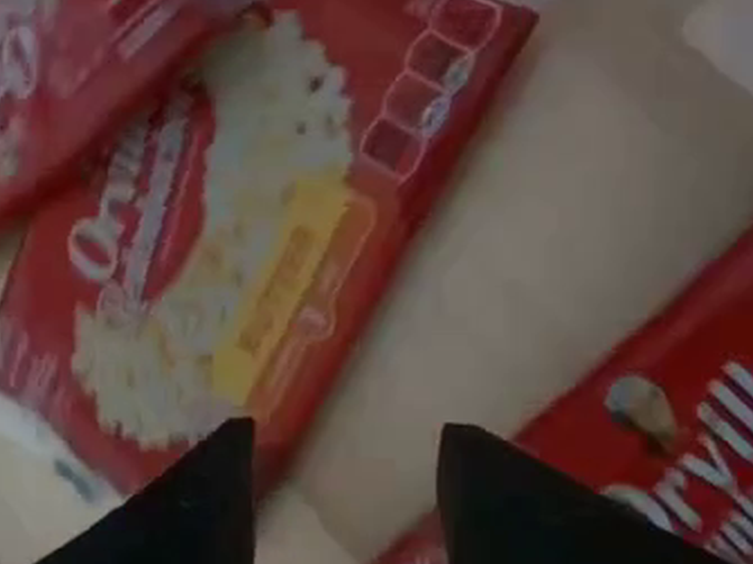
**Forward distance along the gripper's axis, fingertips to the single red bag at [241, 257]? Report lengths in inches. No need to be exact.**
Around 3 inches forward.

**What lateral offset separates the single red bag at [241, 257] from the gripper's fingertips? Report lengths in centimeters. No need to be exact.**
Roughly 2 centimeters left for the single red bag at [241, 257].

